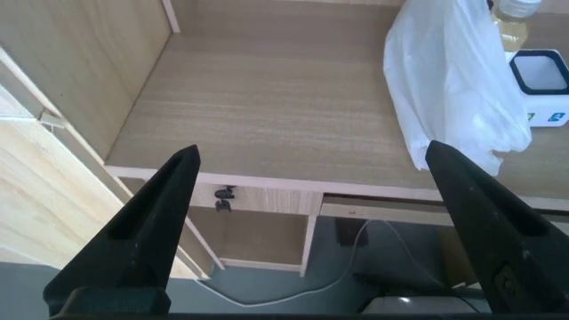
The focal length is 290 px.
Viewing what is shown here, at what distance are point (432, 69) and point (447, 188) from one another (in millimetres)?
325

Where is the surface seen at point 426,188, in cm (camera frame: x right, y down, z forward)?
(18.7, 2.9, 38.6)

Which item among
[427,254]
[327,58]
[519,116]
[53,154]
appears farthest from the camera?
[427,254]

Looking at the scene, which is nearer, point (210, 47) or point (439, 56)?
point (439, 56)

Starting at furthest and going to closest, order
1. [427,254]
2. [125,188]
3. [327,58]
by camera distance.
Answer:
1. [427,254]
2. [327,58]
3. [125,188]

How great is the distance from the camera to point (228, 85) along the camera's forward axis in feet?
1.613

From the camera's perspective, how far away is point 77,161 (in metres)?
0.373

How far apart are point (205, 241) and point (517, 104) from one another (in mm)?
687

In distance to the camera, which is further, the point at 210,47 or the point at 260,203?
the point at 210,47

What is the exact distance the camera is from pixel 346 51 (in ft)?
1.803

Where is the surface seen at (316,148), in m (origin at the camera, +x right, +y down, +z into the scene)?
(0.046, -0.025, 0.421)

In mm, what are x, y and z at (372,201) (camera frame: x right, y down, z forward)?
(145, 58, 482)

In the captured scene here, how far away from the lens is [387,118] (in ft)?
1.492

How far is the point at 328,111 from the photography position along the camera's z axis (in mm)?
462

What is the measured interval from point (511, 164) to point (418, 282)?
69.5 centimetres

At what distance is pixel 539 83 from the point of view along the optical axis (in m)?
0.421

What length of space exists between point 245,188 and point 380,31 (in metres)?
0.421

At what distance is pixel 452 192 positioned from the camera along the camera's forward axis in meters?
0.109

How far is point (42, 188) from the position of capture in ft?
1.469

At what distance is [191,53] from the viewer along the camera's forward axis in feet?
1.766

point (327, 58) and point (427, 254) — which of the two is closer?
point (327, 58)

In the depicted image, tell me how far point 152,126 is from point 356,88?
0.329 meters

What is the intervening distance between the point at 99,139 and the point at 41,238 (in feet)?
1.530
